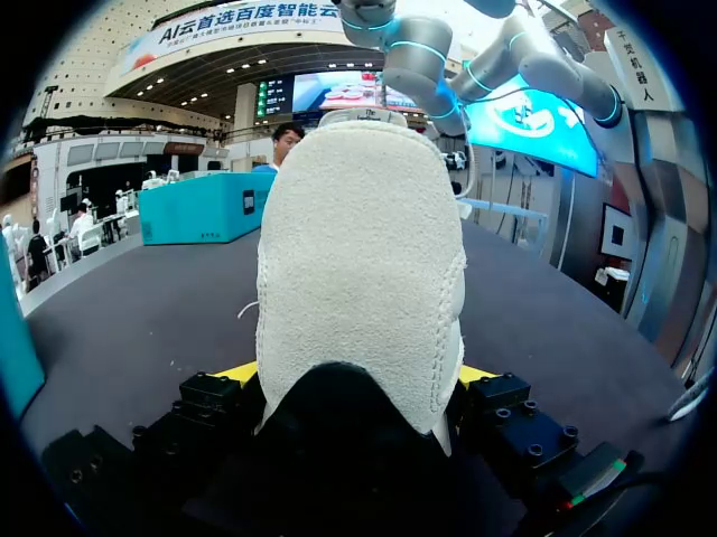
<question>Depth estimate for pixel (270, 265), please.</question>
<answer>6.6cm</answer>
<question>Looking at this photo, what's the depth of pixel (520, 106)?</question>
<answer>96.1cm</answer>
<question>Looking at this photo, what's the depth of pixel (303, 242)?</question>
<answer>6.3cm</answer>
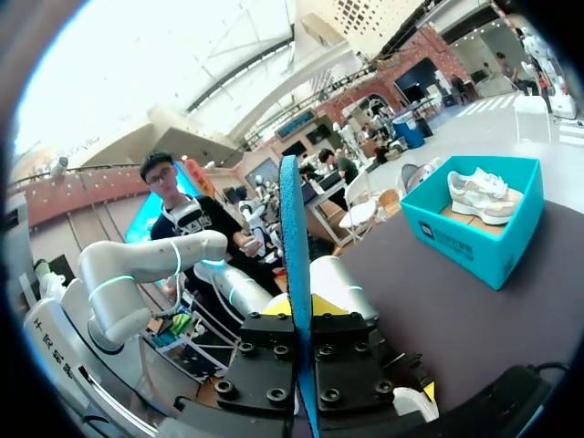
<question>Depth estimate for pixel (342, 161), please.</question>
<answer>271.9cm</answer>
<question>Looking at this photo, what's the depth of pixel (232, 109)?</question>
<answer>628.2cm</answer>
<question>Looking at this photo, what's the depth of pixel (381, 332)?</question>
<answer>37.2cm</answer>
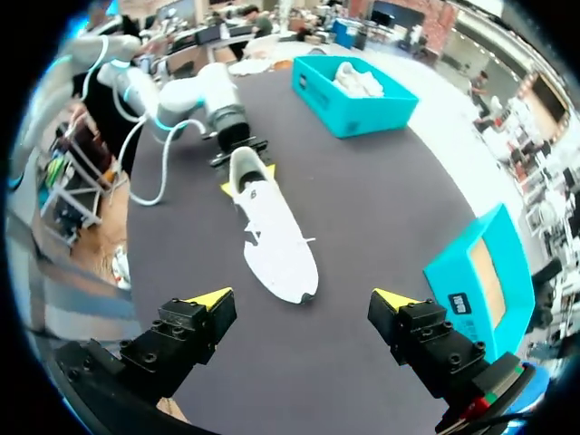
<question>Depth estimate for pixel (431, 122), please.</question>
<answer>58.8cm</answer>
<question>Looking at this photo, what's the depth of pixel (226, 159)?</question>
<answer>37.2cm</answer>
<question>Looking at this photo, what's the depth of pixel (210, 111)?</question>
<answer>33.6cm</answer>
